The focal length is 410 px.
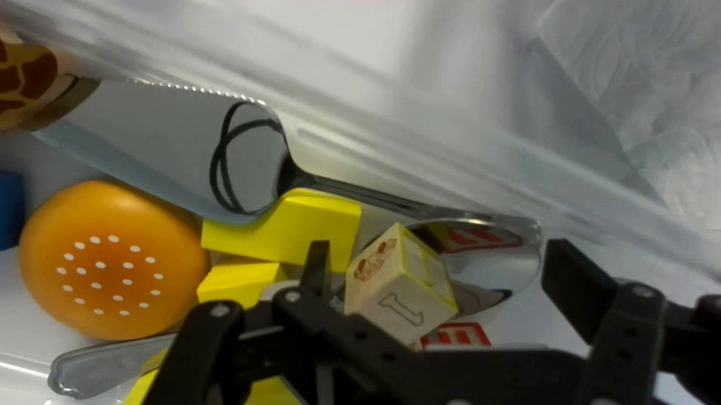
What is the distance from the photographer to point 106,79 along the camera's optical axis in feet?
0.52

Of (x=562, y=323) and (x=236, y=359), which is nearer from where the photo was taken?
(x=236, y=359)

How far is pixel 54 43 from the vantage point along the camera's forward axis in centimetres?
15.3

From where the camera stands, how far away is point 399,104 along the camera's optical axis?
17.2 centimetres

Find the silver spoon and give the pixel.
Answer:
(501,262)

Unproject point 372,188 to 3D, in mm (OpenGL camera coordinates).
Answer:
(4, 7, -183)

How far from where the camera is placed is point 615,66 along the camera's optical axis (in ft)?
0.57

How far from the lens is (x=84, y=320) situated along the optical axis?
0.570 ft

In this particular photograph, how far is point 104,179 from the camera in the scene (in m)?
0.17

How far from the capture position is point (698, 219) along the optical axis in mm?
204

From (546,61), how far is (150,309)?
0.20 metres

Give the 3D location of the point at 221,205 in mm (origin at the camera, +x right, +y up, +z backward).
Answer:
(-55, -1, -160)

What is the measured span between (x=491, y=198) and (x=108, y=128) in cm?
15.8

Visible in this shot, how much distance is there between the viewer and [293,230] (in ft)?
0.56

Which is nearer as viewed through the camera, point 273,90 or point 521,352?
point 521,352

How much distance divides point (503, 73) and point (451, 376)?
13.4cm

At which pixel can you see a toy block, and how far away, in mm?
[394, 286], 152 mm

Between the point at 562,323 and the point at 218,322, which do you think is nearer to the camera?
the point at 218,322

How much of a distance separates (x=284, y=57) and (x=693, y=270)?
228mm
